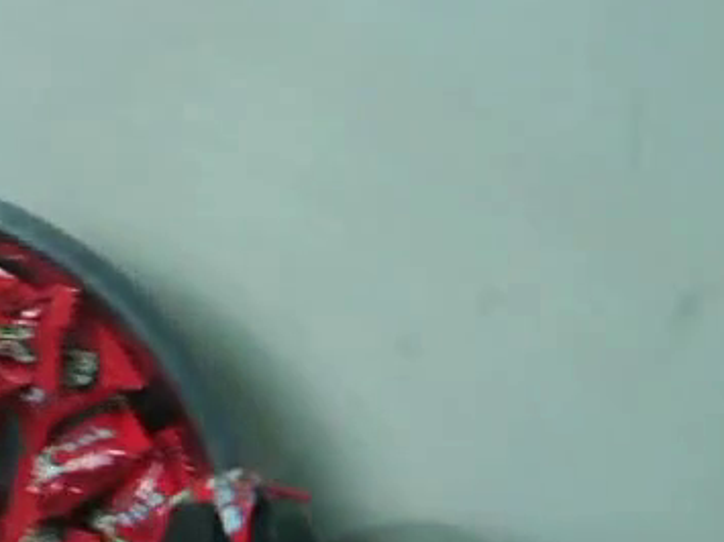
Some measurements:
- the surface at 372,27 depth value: 31.1 cm.
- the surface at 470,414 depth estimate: 29.7 cm.
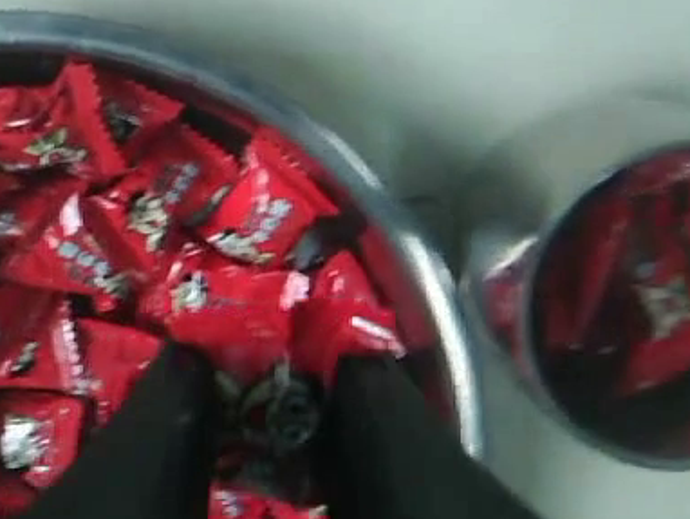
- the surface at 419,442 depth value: 9.1 cm.
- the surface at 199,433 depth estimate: 9.9 cm.
